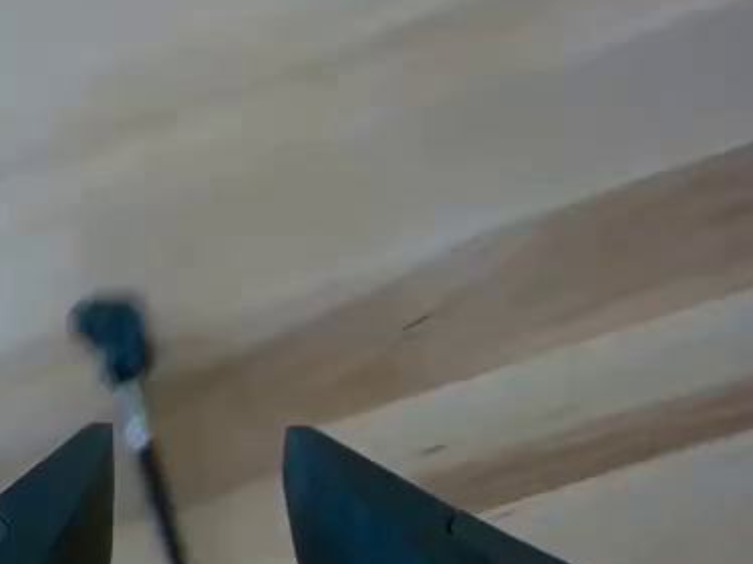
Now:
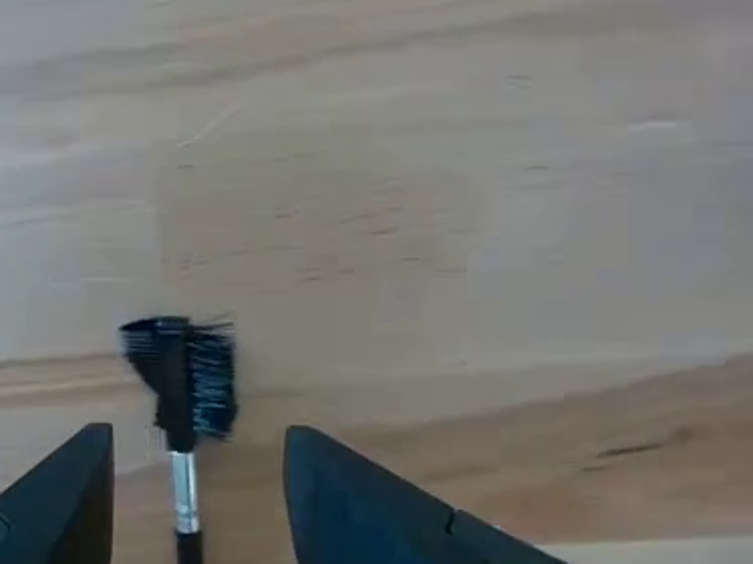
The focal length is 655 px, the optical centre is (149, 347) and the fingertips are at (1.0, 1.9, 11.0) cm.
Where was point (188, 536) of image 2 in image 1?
[145, 453]
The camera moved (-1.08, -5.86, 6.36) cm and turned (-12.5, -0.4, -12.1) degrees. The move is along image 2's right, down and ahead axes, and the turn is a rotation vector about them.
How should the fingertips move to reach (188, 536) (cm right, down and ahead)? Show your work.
In image 1: (145, 453)
Lens distortion: small
Corrected for the turn = (145, 453) rotated by (12.5, 0.4, 12.1) degrees = (143, 308)
Disparity in y = 308 - 536 = -228 px
Pixels from centre = 308 - 347 = -39 px
Depth = (focal length × move down - pixels from centre × move ahead) / disparity = (655 × (-5.86) - (-39) × 6.36) / (-228) = (-3838.3 - (-248.04)) / (-228) = -3590.26 / (-228) = 15.7 cm
Right of the camera = (x - centre x) × depth / focal length = (188 - 149) × 15.7 / 655 = 0.9 cm
Down from the camera = (y - centre y) × depth / focal length = (536 - 347) × 15.7 / 655 = 4.5 cm
Offset = (right, down, depth) - fingertips = (0.9, 4.5, 15.7) - (1.0, 1.9, 11.0) = (-0.1, 2.6, 4.7) cm
If I closed now, would that point be between the fingertips? no
